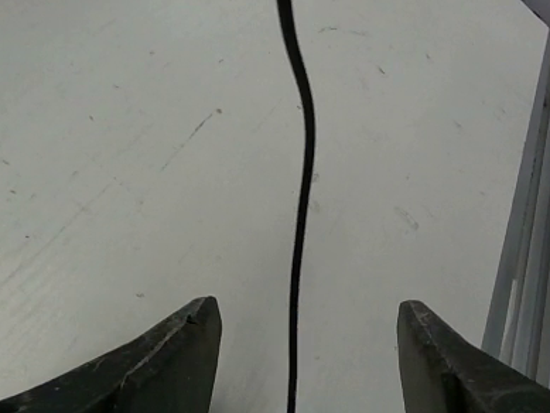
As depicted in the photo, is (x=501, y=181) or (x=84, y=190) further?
(x=501, y=181)

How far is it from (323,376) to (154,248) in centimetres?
7.5

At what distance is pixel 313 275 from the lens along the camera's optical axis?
217mm

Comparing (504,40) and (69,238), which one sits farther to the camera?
(504,40)

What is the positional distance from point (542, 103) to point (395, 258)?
10.00 inches

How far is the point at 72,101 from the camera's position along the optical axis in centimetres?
20.5

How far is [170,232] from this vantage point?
0.197 metres

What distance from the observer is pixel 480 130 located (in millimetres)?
331

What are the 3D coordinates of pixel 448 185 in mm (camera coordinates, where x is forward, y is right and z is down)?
(288, 92, -11)

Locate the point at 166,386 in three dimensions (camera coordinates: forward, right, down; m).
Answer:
(0.105, -0.020, 0.034)

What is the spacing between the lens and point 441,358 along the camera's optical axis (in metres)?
0.095

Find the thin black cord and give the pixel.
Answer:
[301,187]

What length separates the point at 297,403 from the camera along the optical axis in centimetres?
18.6

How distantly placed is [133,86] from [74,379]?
150mm

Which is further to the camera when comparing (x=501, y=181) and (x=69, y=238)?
(x=501, y=181)

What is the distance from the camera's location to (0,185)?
0.177 meters

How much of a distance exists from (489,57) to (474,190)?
13.7 cm

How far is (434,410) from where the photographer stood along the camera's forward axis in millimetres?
93
